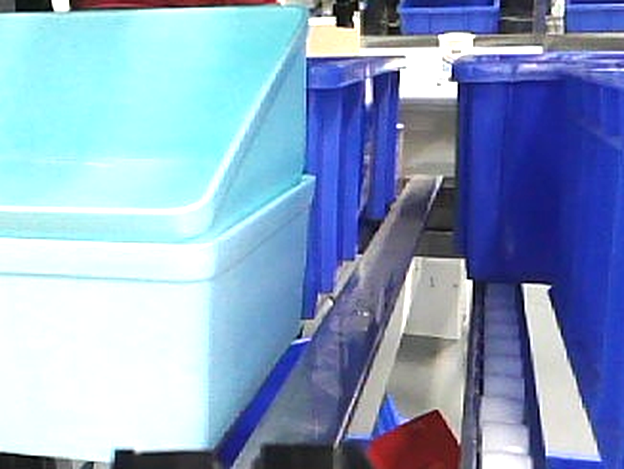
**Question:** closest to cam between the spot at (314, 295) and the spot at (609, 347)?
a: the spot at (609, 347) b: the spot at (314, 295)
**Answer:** a: the spot at (609, 347)

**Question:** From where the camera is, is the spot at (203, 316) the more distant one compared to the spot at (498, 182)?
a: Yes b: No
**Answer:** b: No

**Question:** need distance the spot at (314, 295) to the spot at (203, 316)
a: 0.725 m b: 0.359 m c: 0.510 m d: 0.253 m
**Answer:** d: 0.253 m

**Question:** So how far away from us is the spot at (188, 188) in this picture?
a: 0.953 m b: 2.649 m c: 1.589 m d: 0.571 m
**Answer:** d: 0.571 m

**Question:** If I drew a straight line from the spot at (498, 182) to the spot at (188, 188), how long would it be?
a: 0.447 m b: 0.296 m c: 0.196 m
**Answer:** b: 0.296 m

